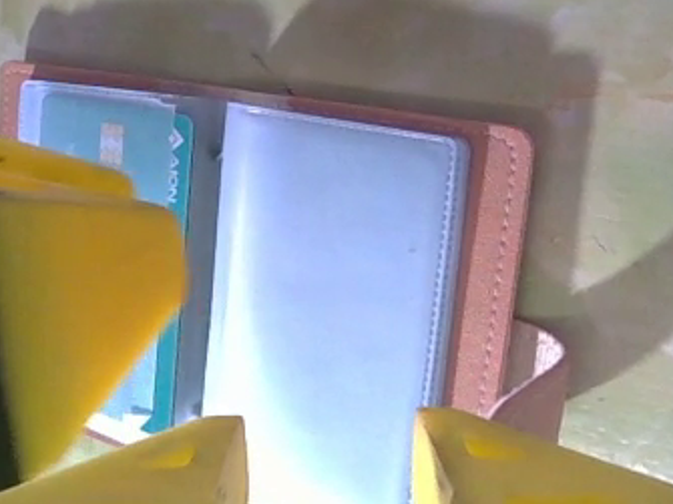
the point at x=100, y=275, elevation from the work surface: 9.3 cm
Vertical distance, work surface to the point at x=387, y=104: 0.0 cm
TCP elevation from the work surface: 8.6 cm
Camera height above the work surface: 16.6 cm
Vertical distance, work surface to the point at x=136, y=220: 8.5 cm
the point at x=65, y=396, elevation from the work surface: 10.0 cm
